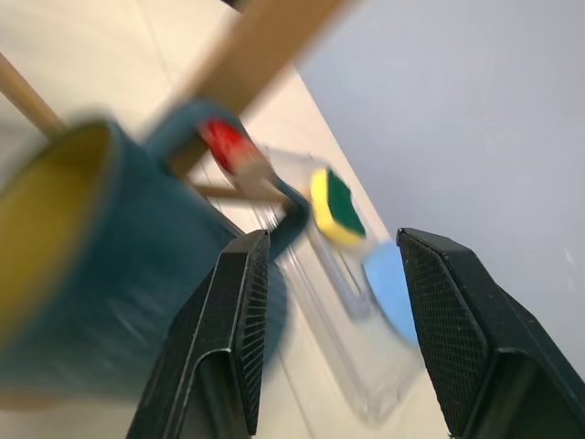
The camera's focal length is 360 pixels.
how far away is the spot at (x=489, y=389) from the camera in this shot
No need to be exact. 60 millimetres
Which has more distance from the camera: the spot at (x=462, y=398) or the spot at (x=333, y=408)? the spot at (x=333, y=408)
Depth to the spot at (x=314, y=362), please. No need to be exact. 299 millimetres
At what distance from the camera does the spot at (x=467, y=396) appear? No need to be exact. 64 millimetres
